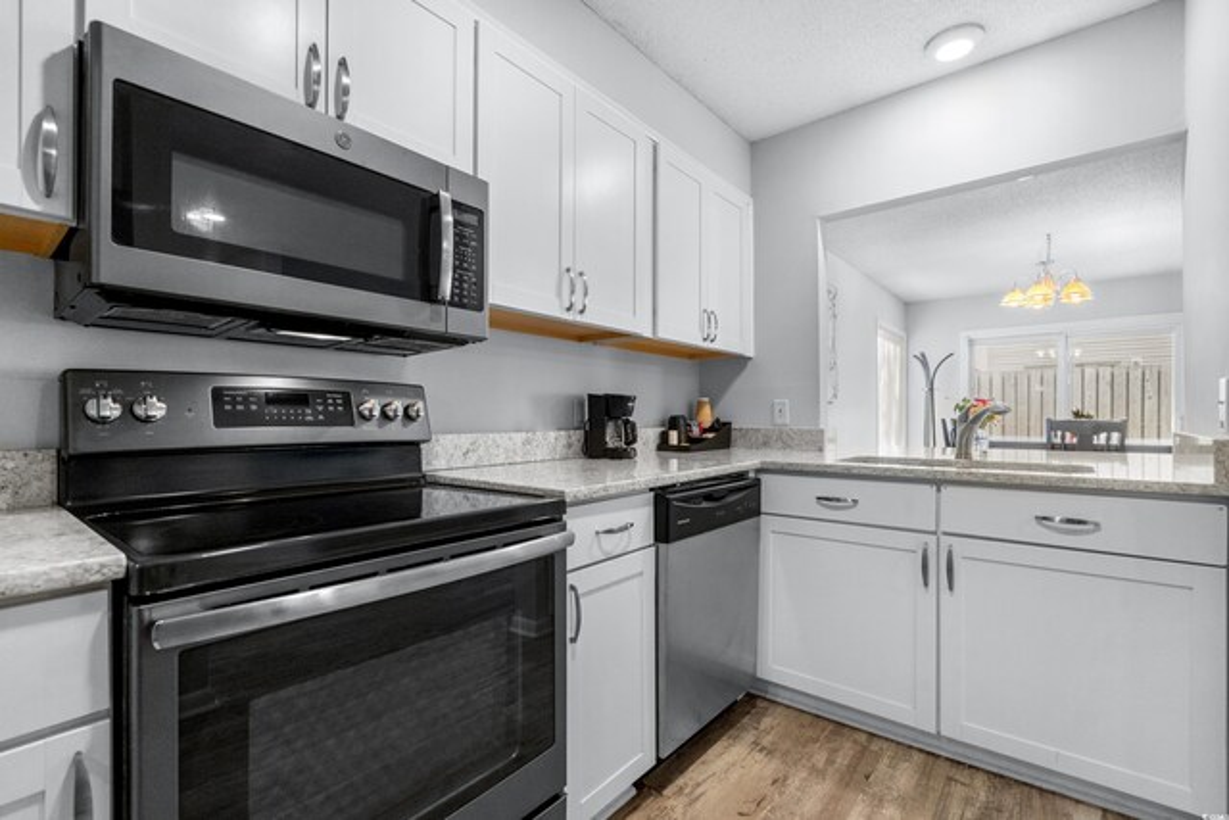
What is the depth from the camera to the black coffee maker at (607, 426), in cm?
218.8
